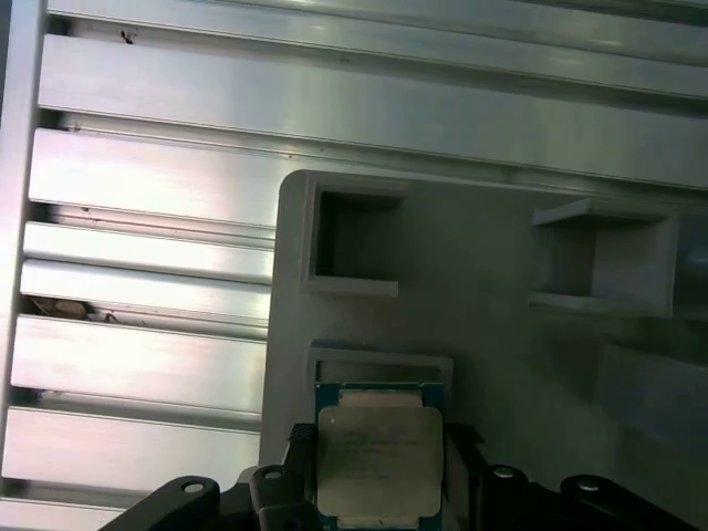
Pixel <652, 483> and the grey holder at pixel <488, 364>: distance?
9.1 centimetres
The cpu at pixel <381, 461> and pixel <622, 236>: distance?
12.2 centimetres
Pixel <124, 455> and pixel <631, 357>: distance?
21.4 centimetres
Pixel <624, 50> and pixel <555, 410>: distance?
16.0 centimetres
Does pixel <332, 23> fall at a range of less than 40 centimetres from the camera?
yes
